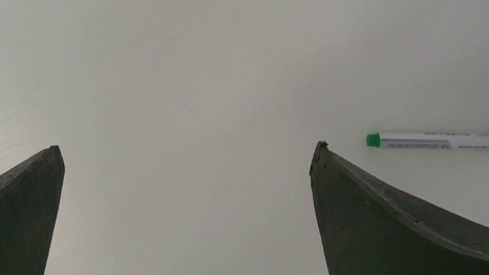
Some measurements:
Relative to my fingertips, how far to the side is the white pen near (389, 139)?
(a) 14.3 cm left
(b) 14.3 cm right
b

Camera-to-white pen range?
(a) 32.0 cm
(b) 14.3 cm
(c) 21.4 cm
(d) 9.6 cm
a

